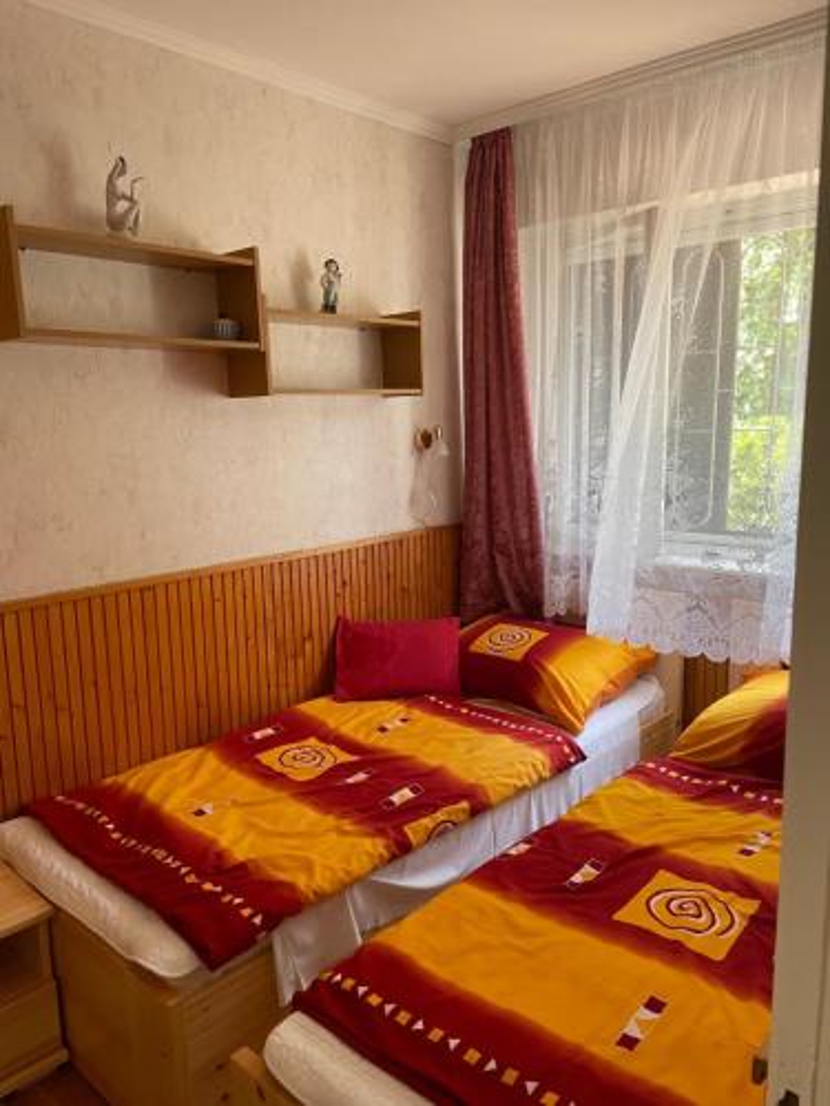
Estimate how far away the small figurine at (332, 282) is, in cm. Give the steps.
Opposite edges: (332, 257), (327, 314)
Actual span ≈ 19.5 cm
Span in pixels = √((332 − 327)² + (314 − 257)²) = 57 px
Focal length ≈ 840 px
Distance from the camera = focal length × actual span / span in pixels = 840 × 19.5 / 57 = 287.4 cm
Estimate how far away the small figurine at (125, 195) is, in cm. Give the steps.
Opposite edges: (123, 157), (122, 235)
Actual span ≈ 21.5 cm
Span in pixels = √((123 − 122)² + (235 − 157)²) = 78 px
Distance from the camera = focal length × actual span / span in pixels = 840 × 21.5 / 78 = 231.5 cm
